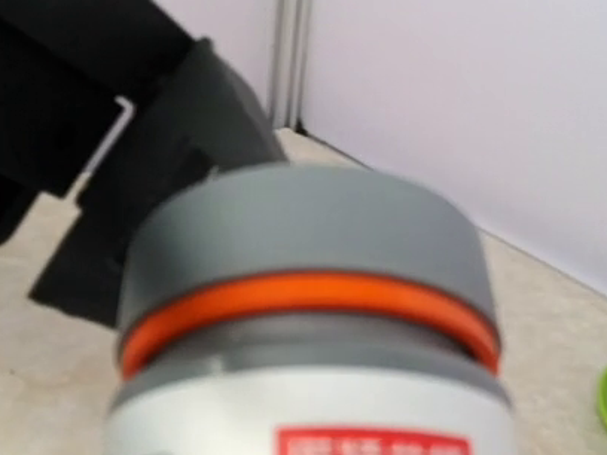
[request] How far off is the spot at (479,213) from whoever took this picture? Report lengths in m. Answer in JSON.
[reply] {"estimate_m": 0.777}
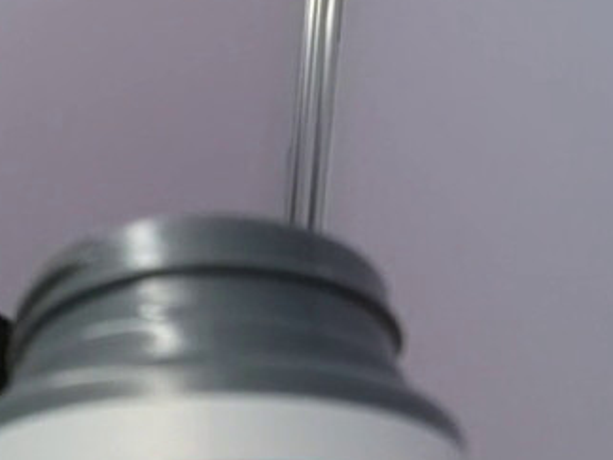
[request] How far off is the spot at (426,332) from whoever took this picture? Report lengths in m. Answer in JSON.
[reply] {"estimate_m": 0.903}
